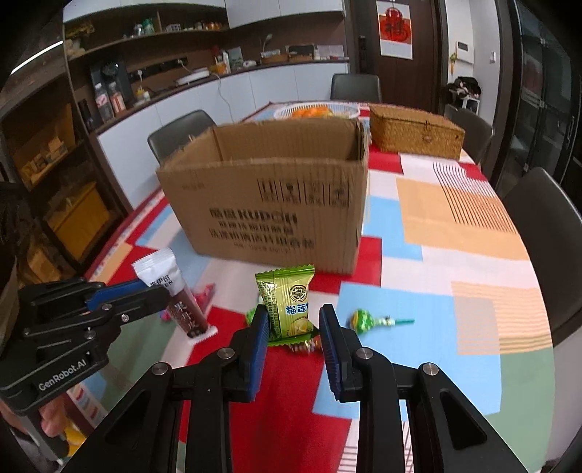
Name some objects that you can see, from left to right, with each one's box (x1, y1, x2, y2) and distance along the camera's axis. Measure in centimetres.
1. black chair: [148, 110, 216, 163], 78.0 cm
2. cardboard box: [157, 118, 368, 274], 19.3 cm
3. brown woven basket: [260, 53, 289, 65], 146.8 cm
4. white plastic basket: [274, 102, 360, 120], 60.8 cm
5. black chair: [330, 73, 382, 103], 128.8 cm
6. green lollipop: [349, 309, 415, 334], 20.8 cm
7. brown woven basket: [370, 105, 465, 160], 44.7 cm
8. black chair: [444, 104, 458, 121], 143.6 cm

